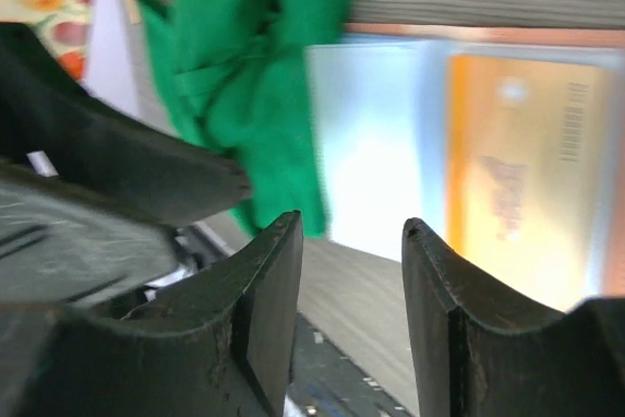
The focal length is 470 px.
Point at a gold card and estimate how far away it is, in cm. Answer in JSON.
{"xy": [527, 105], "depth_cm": 15.6}
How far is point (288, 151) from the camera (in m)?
0.255
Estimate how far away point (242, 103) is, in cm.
26.7
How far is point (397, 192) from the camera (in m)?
0.210
